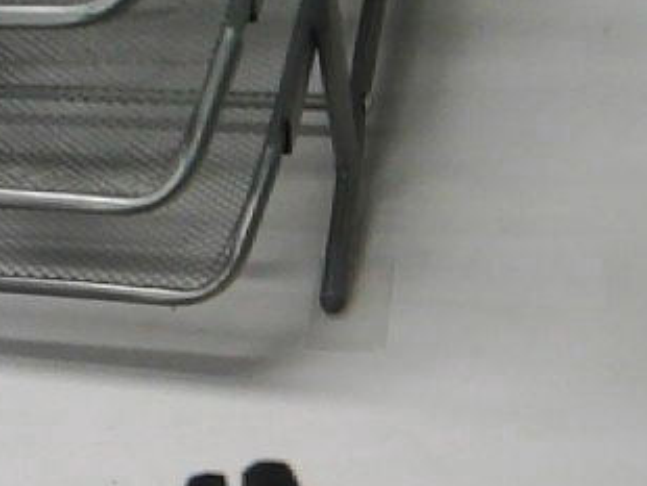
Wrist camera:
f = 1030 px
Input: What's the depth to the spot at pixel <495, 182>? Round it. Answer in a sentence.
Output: Measured from the camera, the spot at pixel <495, 182> is 42 centimetres away.
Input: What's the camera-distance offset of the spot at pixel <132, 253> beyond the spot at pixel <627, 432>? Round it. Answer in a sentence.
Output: With the spot at pixel <627, 432> set to zero depth, the spot at pixel <132, 253> sits at 7 centimetres.
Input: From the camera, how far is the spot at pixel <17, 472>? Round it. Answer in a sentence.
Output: The distance from the camera to the spot at pixel <17, 472> is 38 centimetres.
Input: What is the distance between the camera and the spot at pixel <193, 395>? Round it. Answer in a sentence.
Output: The spot at pixel <193, 395> is at a depth of 38 centimetres.
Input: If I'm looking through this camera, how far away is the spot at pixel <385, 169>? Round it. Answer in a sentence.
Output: The spot at pixel <385, 169> lies at roughly 43 centimetres from the camera.
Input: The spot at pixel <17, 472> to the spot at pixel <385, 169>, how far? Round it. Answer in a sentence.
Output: The actual distance between the spot at pixel <17, 472> and the spot at pixel <385, 169> is close to 19 centimetres.
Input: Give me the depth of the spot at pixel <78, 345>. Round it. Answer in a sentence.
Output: The distance between the lens and the spot at pixel <78, 345> is 40 centimetres.
